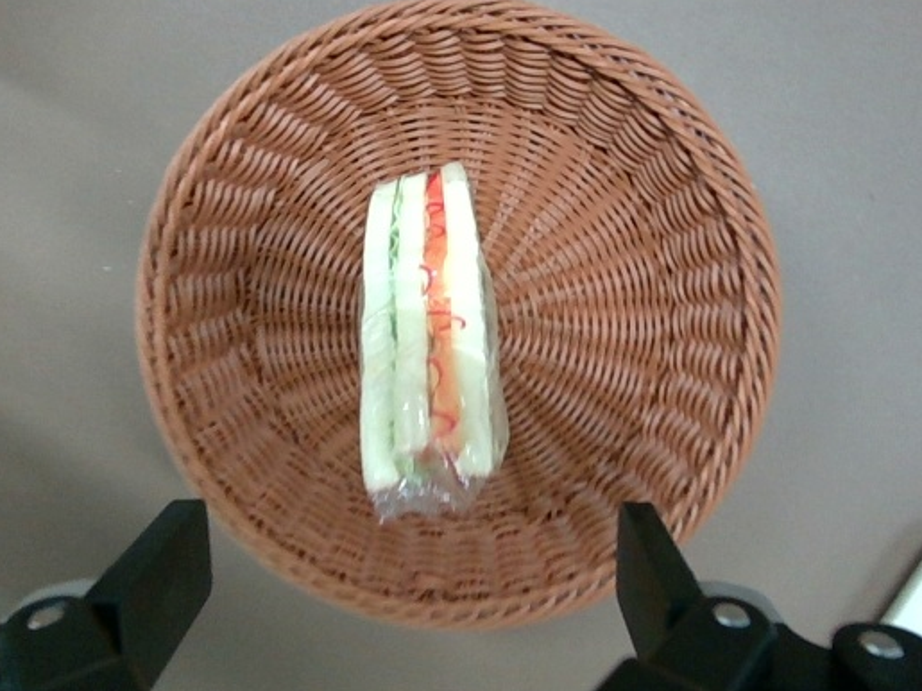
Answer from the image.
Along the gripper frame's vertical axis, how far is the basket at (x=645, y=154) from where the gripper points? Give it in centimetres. up: 9
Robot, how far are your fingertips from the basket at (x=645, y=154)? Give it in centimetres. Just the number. 22
